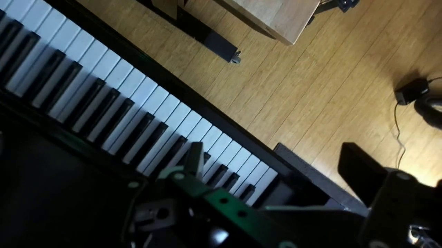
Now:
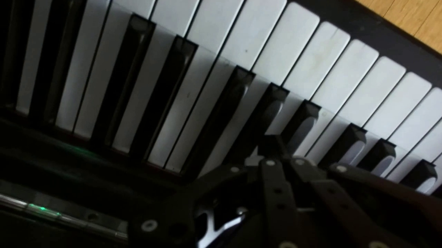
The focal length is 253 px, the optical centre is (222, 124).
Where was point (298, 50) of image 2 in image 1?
[204, 134]
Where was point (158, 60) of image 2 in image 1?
[152, 129]
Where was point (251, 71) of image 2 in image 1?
[186, 138]
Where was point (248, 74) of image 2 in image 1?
[185, 139]
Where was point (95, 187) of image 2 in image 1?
[117, 174]
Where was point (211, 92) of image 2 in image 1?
[170, 144]
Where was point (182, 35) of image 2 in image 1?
[163, 122]
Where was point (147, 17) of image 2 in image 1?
[152, 114]
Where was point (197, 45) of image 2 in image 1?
[167, 126]
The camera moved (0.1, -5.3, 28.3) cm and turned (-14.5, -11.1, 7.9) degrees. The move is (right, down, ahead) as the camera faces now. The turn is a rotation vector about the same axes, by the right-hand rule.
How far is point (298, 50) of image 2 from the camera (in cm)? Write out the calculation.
Match in image 1: (204, 134)
Lens distortion: small
With the camera's turn undone = (204, 134) rotated by (14.5, 11.1, -7.9) degrees = (251, 68)
Disparity in x = 251 - 298 = -47 px
Pixels from centre = 251 - 222 = 29 px
Depth = (focal length * move right - pixels from centre * move ahead) / disparity = (253 * 0.1 - 29 * 28.3) / (-47) = (25.3 - 820.7) / (-47) = -795.4 / (-47) = 16.9 cm
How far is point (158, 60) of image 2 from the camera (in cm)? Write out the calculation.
Match in image 1: (152, 129)
Lens distortion: small
With the camera's turn undone = (152, 129) rotated by (14.5, 11.1, -7.9) degrees = (199, 71)
Disparity in x = 199 - 158 = 41 px
Pixels from centre = 199 - 222 = -23 px
Depth = (focal length * move right - pixels from centre * move ahead) / disparity = (253 * 0.1 - (-23) * 28.3) / 41 = (25.3 - (-650.9)) / 41 = 676.2 / 41 = 16.5 cm
